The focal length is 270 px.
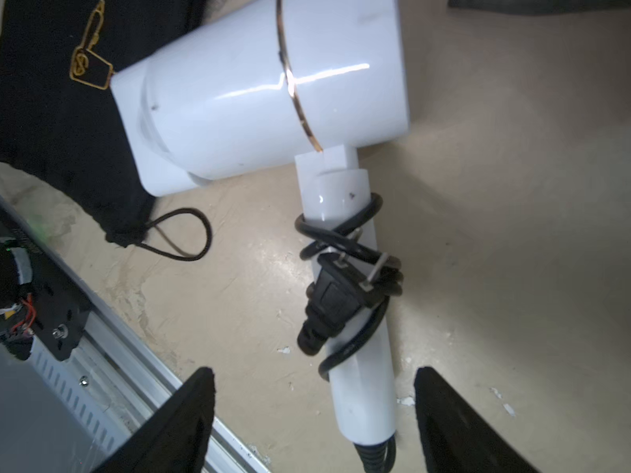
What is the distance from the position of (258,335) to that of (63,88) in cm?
26.7

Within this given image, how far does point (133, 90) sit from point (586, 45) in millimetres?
220

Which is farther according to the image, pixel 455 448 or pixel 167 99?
pixel 167 99

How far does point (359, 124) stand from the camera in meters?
0.11

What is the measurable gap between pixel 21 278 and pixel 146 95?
0.27 meters

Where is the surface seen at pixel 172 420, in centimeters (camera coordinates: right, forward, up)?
(-3.8, 7.0, -4.5)

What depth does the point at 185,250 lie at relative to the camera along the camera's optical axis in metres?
0.21

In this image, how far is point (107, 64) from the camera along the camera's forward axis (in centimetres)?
21.5

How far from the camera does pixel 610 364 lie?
0.13m

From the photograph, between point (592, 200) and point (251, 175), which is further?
point (251, 175)

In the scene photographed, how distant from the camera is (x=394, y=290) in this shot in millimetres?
123

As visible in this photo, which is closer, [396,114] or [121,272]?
[396,114]

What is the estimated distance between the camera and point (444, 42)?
0.14 meters

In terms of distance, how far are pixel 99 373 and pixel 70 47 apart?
0.28 m

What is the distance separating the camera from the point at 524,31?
127mm

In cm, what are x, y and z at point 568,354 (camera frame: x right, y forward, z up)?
(12.7, 13.4, -5.5)

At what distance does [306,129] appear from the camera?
116mm
